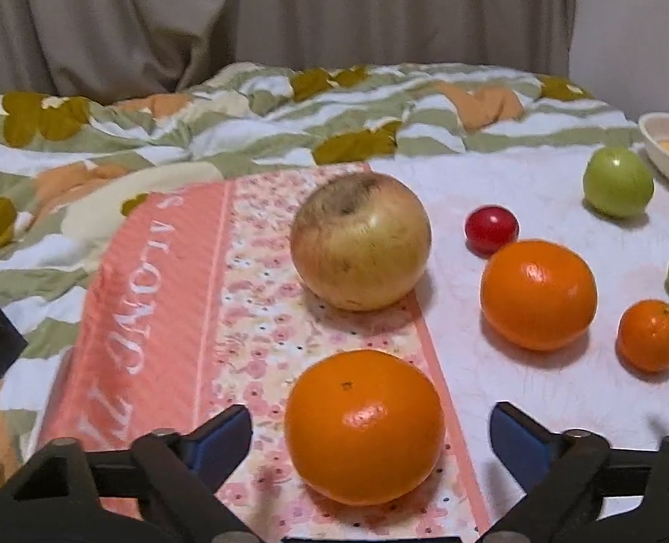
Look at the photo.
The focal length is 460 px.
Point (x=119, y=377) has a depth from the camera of 21.3 cm.
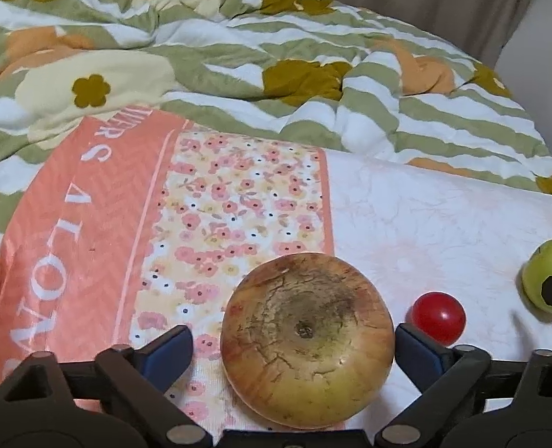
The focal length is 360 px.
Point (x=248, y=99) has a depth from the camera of 61.9 cm.
